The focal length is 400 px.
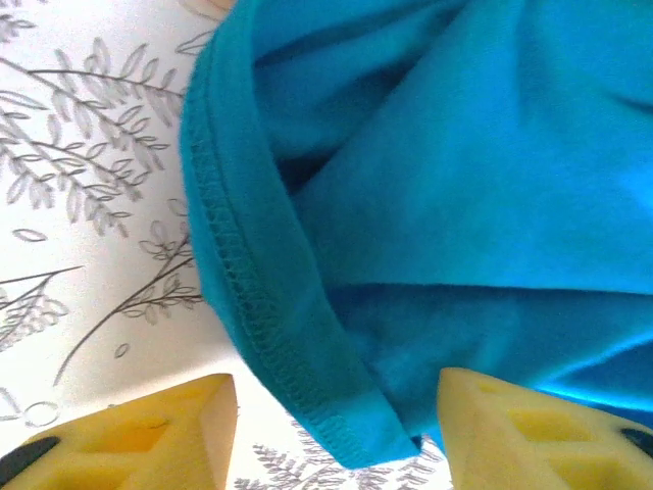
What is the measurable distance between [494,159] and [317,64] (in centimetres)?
5.2

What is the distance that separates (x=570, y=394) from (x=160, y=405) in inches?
4.77

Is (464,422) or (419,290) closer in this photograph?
(464,422)

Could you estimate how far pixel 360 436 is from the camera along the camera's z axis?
0.340ft

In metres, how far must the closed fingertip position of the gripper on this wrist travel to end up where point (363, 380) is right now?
0.009

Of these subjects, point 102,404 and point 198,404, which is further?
point 102,404

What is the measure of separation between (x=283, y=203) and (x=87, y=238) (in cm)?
4.8

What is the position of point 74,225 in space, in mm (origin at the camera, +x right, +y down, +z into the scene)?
(-58, -5, 90)

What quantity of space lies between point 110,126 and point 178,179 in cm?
1.8

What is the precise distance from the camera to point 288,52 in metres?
0.094

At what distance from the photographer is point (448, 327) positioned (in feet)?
0.378

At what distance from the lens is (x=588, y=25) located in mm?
103

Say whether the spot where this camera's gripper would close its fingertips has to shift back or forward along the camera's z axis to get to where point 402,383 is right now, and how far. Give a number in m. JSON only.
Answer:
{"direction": "forward", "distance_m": 0.021}

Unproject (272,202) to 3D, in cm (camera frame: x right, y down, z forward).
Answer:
(-1.1, -0.9, 7.9)

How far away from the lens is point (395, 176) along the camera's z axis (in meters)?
0.100

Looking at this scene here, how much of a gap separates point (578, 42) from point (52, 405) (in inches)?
6.37

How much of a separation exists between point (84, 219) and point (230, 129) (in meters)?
0.043

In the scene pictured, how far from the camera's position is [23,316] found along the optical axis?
9.0 cm

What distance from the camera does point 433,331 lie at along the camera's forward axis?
115mm

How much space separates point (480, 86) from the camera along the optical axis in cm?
9.8

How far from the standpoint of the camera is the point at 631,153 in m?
0.110

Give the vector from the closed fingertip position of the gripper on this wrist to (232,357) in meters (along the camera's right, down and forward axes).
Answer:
(-0.028, -0.004, 0.013)

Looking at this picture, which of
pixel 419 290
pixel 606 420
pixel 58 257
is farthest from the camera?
pixel 419 290

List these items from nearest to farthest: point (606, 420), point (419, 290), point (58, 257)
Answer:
point (606, 420) < point (58, 257) < point (419, 290)

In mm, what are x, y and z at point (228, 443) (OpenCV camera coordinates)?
(-23, 44, 88)

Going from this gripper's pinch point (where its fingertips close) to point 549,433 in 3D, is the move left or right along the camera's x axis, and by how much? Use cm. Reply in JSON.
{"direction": "right", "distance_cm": 3.8}

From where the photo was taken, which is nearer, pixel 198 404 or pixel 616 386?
pixel 198 404
